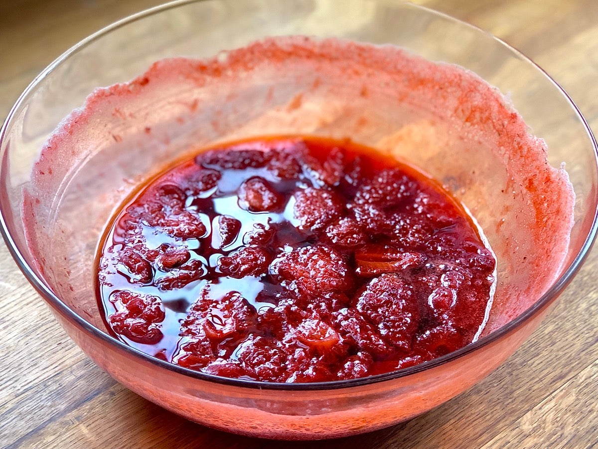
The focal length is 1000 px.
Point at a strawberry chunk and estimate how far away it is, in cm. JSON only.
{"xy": [390, 309], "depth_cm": 33.4}
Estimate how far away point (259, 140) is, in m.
0.420
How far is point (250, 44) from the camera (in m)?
0.415
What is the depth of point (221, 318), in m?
0.332
